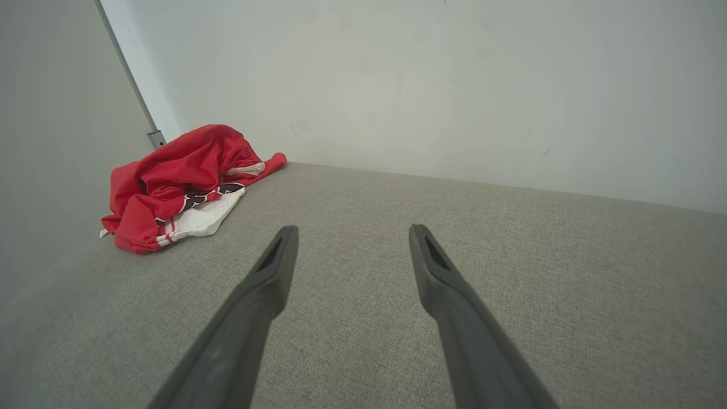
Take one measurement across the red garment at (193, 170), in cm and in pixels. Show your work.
Actual size ≈ 23.5 cm
Edge pixels: (107, 229), (243, 137)
Apparent size = sqrt((243 - 107)^2 + (229 - 137)^2) = 164 px
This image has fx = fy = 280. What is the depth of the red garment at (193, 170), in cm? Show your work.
Distance = focal length * actual size / apparent size = 280 * 23.5 / 164 = 40.1 cm
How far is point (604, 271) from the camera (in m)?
0.210
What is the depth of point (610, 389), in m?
0.143
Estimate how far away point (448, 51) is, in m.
0.458
